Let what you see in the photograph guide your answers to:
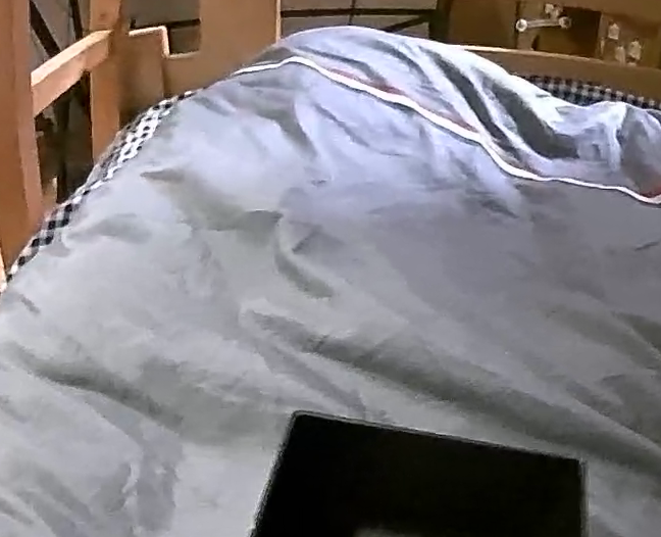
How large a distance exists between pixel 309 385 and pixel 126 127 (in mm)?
583

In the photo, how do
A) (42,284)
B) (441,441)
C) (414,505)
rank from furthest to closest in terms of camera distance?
1. (42,284)
2. (414,505)
3. (441,441)

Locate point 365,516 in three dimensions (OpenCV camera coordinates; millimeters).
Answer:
(15, 110, 265)

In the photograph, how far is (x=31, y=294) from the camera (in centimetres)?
32.4

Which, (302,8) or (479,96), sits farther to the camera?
(302,8)

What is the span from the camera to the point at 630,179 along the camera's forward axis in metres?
0.530

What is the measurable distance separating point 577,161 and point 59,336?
454 mm

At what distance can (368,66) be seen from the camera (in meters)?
0.521

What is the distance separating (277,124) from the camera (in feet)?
1.441

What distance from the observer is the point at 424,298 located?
35.5cm

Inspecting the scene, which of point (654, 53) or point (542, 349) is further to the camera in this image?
point (654, 53)

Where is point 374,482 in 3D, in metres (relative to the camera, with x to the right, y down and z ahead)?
(0.018, 0.088, 0.251)

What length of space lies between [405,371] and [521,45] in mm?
1636

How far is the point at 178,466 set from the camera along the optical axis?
11.10 inches

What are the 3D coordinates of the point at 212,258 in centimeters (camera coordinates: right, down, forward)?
(-6.6, -0.7, 35.5)

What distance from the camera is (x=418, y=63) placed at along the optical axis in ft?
1.789

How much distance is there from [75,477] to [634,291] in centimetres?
34.6

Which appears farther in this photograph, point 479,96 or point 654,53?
point 654,53

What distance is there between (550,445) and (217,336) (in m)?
0.178

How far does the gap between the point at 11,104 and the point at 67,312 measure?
0.296 meters

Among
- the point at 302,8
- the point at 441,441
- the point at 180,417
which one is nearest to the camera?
the point at 441,441

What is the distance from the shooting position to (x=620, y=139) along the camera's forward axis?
0.576 metres

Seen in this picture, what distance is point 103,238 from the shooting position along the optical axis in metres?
0.352
